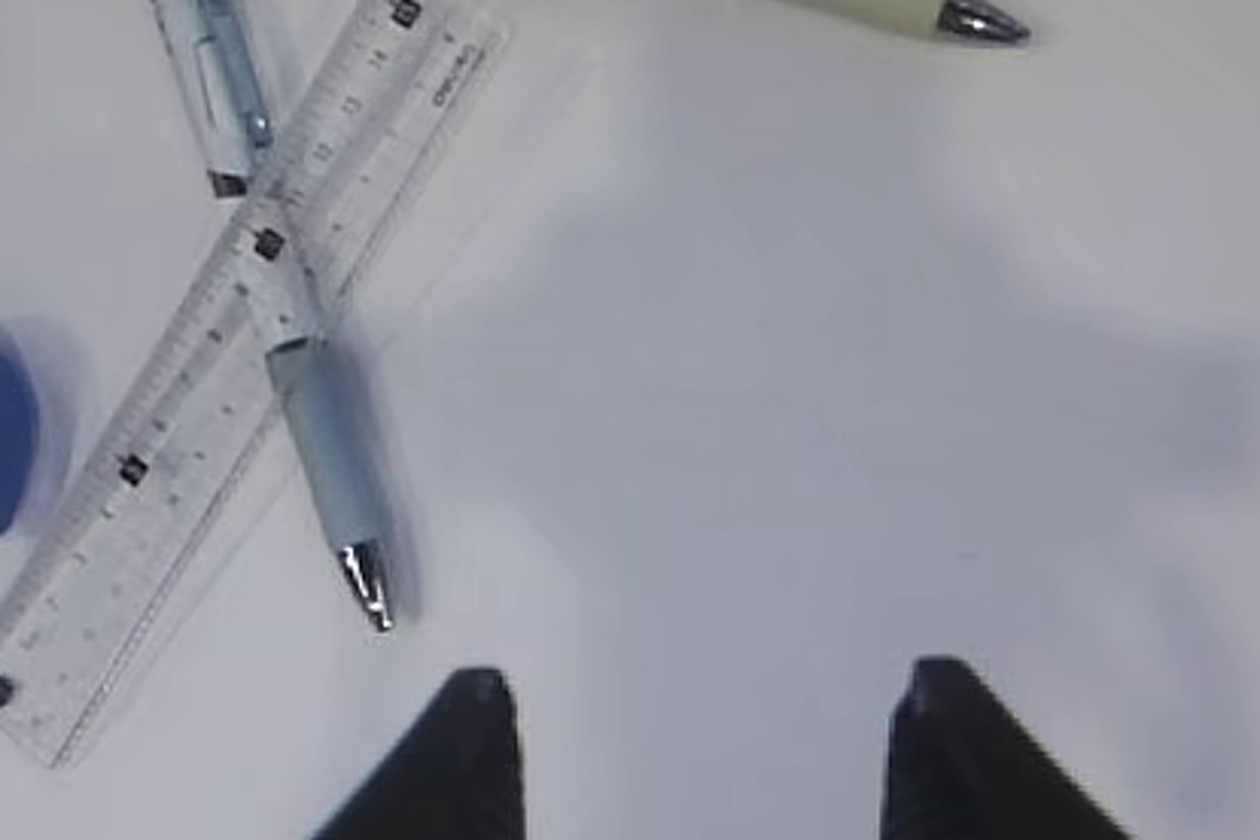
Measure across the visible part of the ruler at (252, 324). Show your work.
Actual span: about 16.1 cm
Edges: (10, 731), (443, 4)
Apparent span = sqrt((443 - 10)^2 + (731 - 4)^2) = 846 px
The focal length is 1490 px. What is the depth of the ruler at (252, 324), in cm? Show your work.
Depth = focal length * actual span / apparent span = 1490 * 16.1 / 846 = 28.4 cm
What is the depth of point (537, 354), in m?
0.28
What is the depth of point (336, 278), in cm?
28.1
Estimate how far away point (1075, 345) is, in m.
0.26
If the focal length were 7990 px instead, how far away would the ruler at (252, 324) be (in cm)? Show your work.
Depth = focal length * actual span / apparent span = 7990 * 16.1 / 846 = 152.1 cm
